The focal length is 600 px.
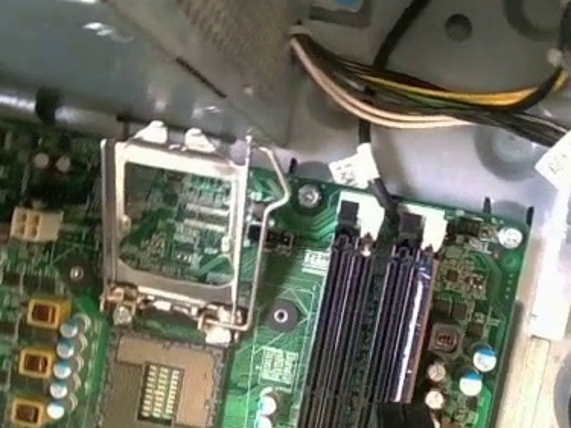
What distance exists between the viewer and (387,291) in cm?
20.4

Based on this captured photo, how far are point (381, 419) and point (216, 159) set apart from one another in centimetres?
9.3

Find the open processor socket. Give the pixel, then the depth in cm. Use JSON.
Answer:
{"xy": [168, 214], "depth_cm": 22.0}

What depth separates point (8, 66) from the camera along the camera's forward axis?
6.18 inches

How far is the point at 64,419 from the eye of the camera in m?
0.225

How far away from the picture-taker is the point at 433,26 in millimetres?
218

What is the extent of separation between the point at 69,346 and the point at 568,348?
183mm

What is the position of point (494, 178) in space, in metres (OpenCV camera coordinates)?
(0.077, -0.013, 0.215)

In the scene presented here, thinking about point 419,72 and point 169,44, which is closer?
point 169,44

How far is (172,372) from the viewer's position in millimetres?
220

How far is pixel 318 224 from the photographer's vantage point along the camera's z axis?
0.701ft

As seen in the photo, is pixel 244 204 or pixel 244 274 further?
pixel 244 274

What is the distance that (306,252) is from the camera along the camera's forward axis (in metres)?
0.214

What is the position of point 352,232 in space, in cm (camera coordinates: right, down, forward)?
(2.2, 0.6, 19.9)

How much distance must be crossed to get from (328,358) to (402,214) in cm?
5.7

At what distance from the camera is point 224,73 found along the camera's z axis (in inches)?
5.14

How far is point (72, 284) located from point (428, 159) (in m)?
0.136

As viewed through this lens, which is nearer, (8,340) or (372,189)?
(372,189)
